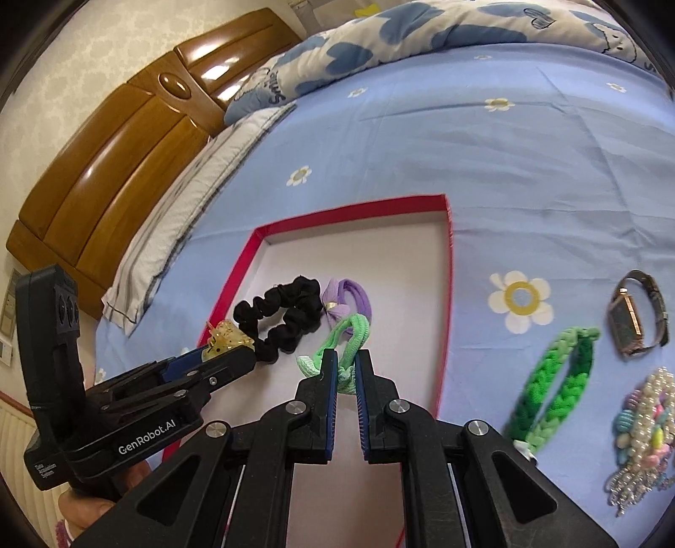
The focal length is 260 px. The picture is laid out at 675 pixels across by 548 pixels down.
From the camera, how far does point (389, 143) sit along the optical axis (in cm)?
29.8

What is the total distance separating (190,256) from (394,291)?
399 mm

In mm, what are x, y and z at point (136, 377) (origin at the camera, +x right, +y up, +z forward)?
(-151, -64, 136)

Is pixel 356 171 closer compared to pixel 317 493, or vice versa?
pixel 317 493

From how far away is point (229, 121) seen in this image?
28.70 inches

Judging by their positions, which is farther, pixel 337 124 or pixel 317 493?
pixel 337 124

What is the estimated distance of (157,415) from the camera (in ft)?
0.267

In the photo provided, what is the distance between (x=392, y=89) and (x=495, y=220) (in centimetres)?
41.1

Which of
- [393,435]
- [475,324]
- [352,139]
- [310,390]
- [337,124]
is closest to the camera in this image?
[393,435]

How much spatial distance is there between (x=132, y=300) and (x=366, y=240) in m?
0.512

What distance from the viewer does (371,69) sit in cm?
54.0

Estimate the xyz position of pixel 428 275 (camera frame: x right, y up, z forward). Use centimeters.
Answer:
(6.2, 1.0, 18.2)

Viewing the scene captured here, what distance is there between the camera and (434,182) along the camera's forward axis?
9.01 inches

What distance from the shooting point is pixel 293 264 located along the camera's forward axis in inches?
10.11

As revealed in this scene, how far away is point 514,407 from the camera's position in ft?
0.363

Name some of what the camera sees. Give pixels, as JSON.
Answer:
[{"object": "purple bow hair tie", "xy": [347, 297]}, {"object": "green braided band", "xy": [553, 379]}, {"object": "black scrunchie", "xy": [282, 312]}, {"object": "folded quilt", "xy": [422, 30]}, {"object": "light green hair tie", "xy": [347, 337]}, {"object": "wristwatch", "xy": [636, 320]}]

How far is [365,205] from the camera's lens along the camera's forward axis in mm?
218

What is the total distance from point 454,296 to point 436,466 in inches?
5.24
